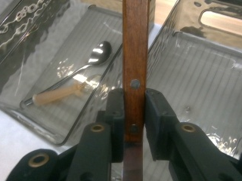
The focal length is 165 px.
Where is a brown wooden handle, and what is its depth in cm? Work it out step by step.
Position in the image: (135, 45)
Endpoints: (123, 71), (145, 71)
Size in pixels = 145 − 123 = 22 px
Real size ≈ 1.1 cm
Depth = focal length × real size ÷ size in pixels = 165 × 1.1 ÷ 22 = 8.3 cm
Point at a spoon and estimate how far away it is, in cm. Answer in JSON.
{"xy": [99, 53], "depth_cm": 27.9}
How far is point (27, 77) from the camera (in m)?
0.285
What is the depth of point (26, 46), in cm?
26.0
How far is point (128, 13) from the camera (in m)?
0.078
